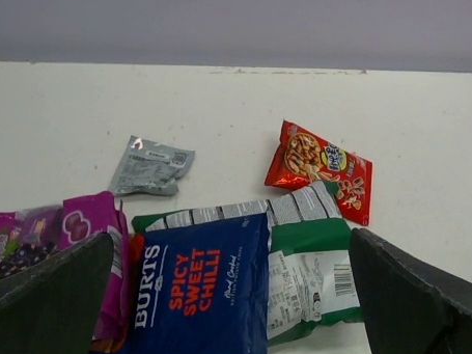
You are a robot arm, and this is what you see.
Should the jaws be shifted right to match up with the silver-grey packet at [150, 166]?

no

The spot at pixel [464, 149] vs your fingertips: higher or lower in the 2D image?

higher

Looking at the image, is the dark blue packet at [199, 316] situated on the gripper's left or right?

left

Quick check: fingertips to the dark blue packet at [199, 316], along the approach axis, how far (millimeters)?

54 mm

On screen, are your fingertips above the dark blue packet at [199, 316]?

yes

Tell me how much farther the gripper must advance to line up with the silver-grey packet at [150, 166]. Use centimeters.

26.5 cm

